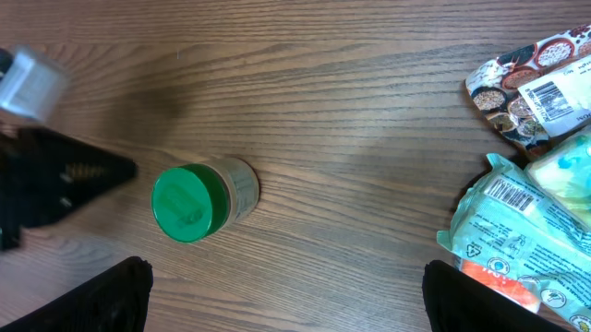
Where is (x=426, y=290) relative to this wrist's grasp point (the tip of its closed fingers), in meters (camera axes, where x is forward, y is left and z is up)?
(0.000, -0.043, -0.005)

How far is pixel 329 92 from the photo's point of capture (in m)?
0.280

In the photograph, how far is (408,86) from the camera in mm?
254

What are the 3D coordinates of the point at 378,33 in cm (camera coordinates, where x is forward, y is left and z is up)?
(25.9, -7.4, 11.4)

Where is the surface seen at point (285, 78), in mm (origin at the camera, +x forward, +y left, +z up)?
(294, 7, 84)

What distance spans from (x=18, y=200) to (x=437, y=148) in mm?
307

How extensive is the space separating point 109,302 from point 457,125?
257 mm

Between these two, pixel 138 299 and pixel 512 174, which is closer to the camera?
pixel 138 299

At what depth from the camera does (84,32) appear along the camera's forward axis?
0.389 metres

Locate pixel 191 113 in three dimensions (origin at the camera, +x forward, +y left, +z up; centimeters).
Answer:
(34.0, 11.5, 5.8)

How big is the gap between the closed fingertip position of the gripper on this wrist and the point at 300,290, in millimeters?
240

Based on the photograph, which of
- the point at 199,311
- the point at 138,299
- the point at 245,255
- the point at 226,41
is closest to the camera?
the point at 138,299

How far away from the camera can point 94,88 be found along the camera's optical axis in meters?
0.393

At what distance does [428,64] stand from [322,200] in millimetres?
153

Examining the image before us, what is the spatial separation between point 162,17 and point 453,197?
1.170ft

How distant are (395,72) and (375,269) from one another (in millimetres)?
181

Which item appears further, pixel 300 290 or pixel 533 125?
pixel 300 290

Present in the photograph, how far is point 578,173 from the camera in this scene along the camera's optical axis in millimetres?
165

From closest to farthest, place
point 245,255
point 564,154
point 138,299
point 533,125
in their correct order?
point 138,299, point 564,154, point 533,125, point 245,255

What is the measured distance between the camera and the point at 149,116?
0.364 meters

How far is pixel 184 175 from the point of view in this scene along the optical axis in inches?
9.00

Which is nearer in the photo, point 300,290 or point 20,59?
point 20,59

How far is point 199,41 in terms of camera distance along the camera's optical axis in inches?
12.84

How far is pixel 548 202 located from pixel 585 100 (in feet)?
0.214

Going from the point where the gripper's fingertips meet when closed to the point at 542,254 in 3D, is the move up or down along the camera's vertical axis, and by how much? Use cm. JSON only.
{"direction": "down", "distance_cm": 2.4}

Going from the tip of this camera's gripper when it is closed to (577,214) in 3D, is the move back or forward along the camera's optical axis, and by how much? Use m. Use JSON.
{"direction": "forward", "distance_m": 0.070}

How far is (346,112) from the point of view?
10.86 inches
